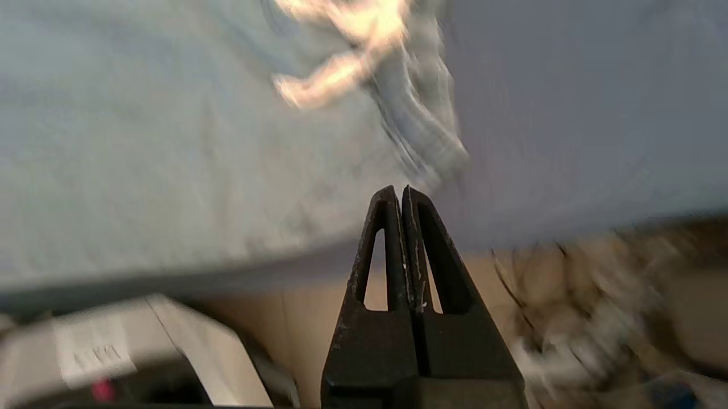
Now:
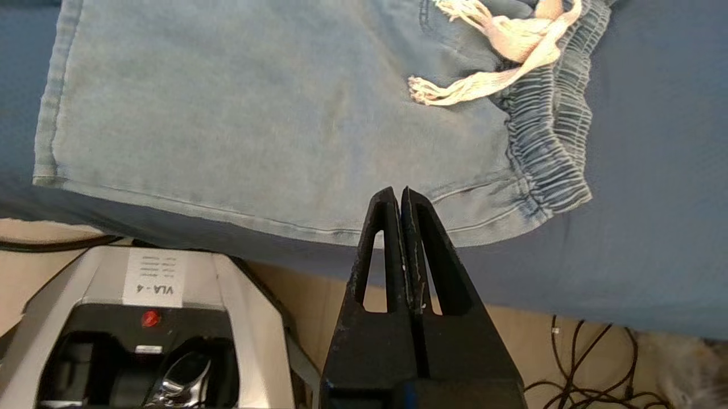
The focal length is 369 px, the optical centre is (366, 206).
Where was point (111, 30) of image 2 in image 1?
out of view
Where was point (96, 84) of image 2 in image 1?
out of view
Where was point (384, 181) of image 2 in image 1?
[276, 185]
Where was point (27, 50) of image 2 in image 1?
out of view
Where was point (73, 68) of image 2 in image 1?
out of view
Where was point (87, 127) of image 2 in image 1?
out of view
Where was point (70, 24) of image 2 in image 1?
out of view
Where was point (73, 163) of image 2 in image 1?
out of view
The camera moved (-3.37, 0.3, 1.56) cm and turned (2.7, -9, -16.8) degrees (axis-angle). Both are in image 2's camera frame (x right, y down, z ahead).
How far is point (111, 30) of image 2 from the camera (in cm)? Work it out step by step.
Same point in image 1: out of view, so can't triangulate
Estimated depth ≈ 31.0 cm
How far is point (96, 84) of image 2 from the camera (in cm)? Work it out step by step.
Same point in image 1: out of view, so can't triangulate
Estimated depth ≈ 30.9 cm
